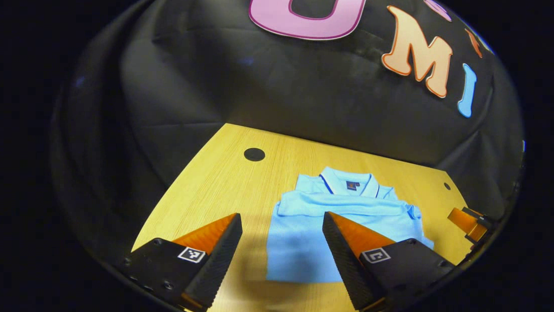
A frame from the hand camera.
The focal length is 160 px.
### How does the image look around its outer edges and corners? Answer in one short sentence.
The corners are black, and the view is curved as if seen through a fisheye lens.

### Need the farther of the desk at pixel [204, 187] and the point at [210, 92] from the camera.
point at [210, 92]

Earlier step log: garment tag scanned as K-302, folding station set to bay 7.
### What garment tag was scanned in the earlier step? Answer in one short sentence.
The garment tag was scanned as K-302.

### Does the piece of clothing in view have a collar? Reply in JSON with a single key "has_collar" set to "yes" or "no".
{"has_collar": "yes"}

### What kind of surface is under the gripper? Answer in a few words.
A light wood-look tabletop

